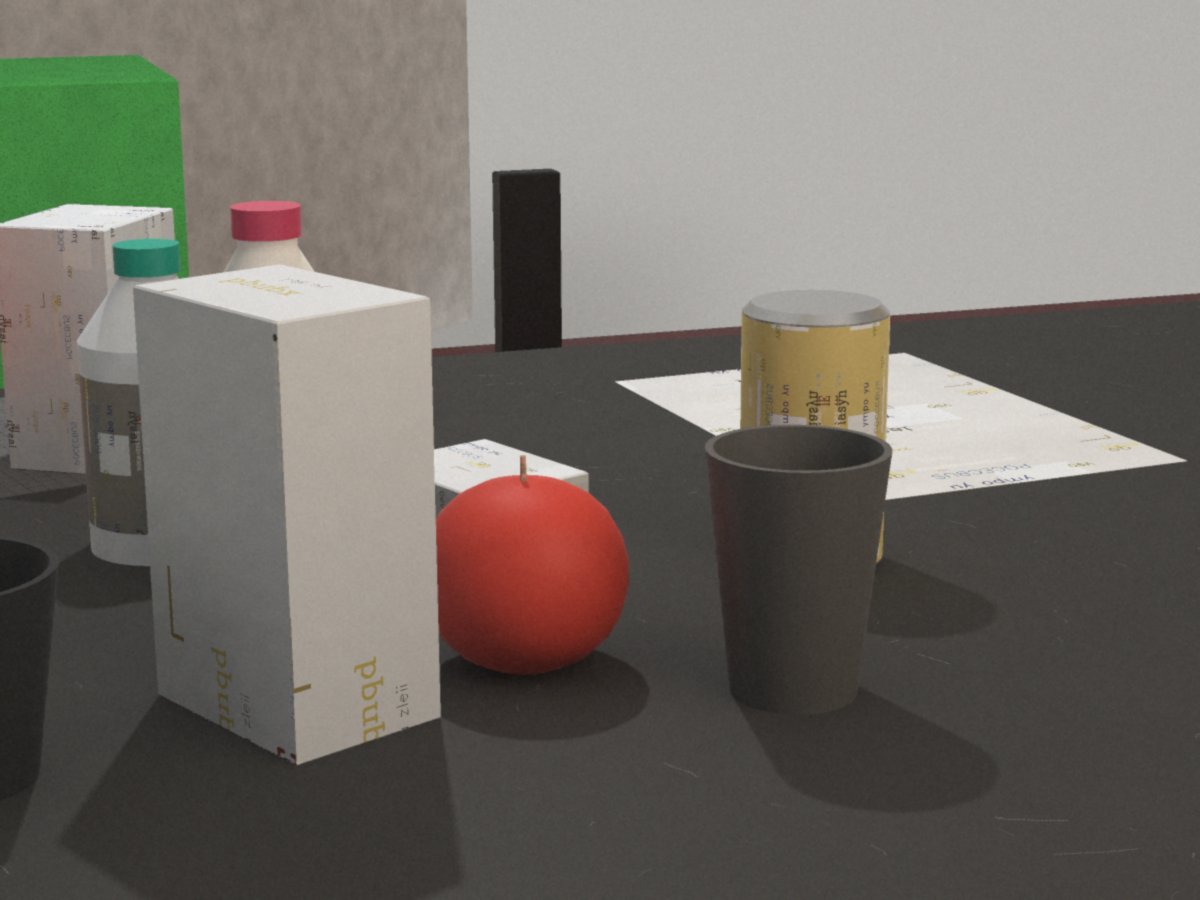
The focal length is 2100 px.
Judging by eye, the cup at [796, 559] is 76.8 centimetres from the camera.
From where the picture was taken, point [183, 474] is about 76.8 centimetres away.
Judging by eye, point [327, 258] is 558.4 centimetres from the camera.
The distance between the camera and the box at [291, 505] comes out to 72.3 centimetres.
